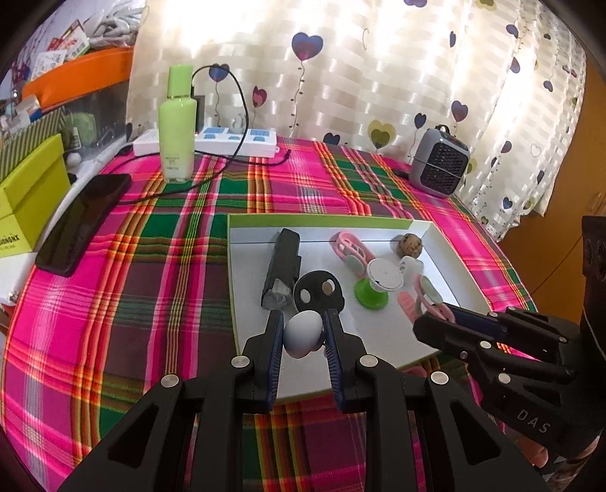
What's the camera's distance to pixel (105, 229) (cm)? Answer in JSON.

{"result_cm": 18.2}

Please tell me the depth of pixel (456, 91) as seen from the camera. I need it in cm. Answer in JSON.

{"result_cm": 42.0}

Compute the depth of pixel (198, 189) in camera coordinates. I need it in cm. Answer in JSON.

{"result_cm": 26.0}

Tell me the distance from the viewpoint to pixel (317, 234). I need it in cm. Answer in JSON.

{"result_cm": 22.8}

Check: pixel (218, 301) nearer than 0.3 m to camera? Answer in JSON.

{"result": true}

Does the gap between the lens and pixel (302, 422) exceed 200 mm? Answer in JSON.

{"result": false}

